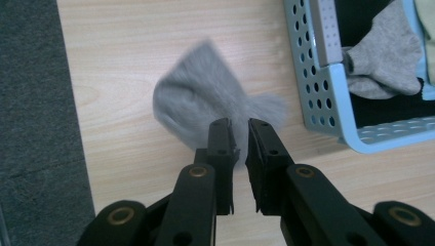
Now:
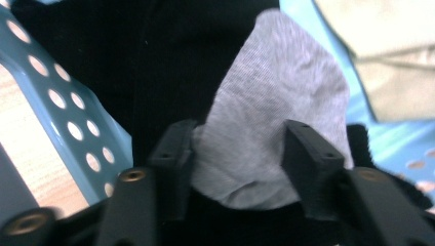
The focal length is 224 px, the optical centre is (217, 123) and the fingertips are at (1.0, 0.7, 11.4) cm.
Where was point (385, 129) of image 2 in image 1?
[431, 89]
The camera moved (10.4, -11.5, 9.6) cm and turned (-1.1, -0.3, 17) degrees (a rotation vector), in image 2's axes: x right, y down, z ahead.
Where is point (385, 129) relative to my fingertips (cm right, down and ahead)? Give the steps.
Match in image 1: (431, 89)
Lens distortion: small
Corrected for the turn = (431, 89) rotated by (1.1, 0.3, -17) degrees = (414, 22)
Disparity in y = 22 - 129 = -107 px
Pixels from centre = 22 - 123 = -101 px
Depth = (focal length * move down - pixels from centre * move ahead) / disparity = (224 * (-11.5) - (-101) * 9.6) / (-107) = (-2576 - (-969.6)) / (-107) = -1606.4 / (-107) = 15.0 cm
Right of the camera: about 11.4 cm
Down from the camera: about 0.4 cm
From the fingertips = (right, down, depth) - fingertips = (11.4, 0.4, 15.0) - (1.0, 0.7, 11.4) = (10.4, -0.3, 3.6) cm
If I closed now, would that point be between the fingertips? no
